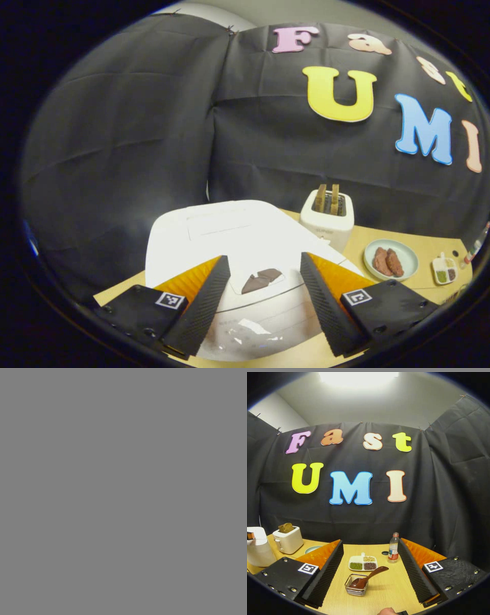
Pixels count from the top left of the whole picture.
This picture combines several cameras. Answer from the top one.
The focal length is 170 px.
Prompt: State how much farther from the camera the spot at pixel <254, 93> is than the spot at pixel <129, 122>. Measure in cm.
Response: 20.0 centimeters.

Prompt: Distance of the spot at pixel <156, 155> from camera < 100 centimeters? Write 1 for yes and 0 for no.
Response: 1

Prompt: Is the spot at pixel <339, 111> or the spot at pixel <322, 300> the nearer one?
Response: The spot at pixel <322, 300>.

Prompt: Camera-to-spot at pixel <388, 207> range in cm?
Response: 49.7 centimeters.

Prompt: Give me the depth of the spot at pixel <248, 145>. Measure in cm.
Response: 80.9 centimeters.

